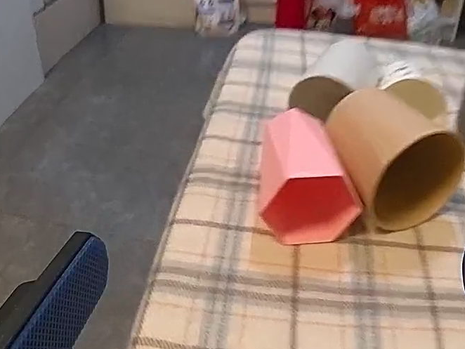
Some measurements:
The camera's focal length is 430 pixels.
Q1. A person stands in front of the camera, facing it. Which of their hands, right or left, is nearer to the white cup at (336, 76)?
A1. left

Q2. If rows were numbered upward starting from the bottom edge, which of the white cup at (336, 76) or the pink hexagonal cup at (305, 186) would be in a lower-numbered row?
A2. the pink hexagonal cup

